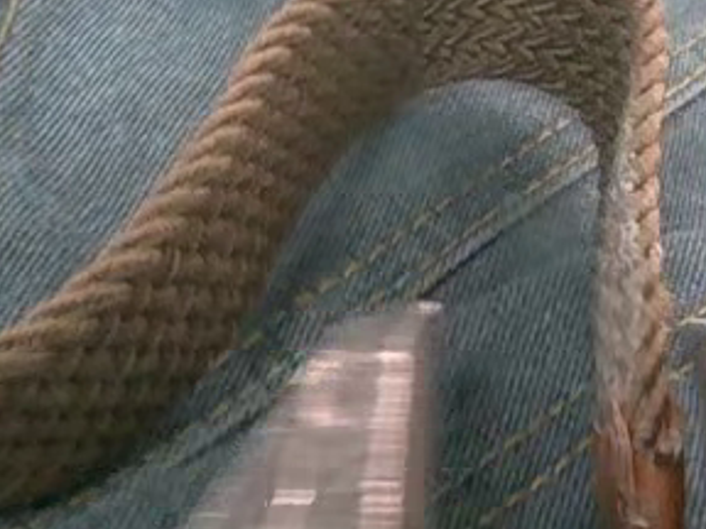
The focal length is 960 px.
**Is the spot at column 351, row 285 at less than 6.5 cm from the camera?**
no

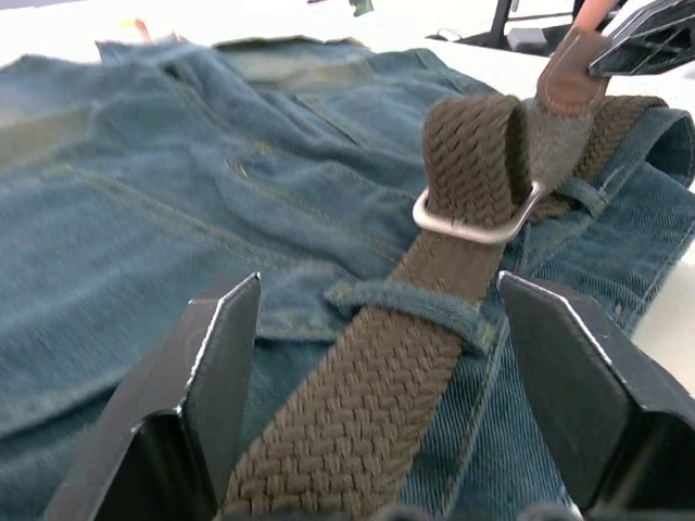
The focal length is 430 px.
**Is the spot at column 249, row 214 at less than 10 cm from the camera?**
no

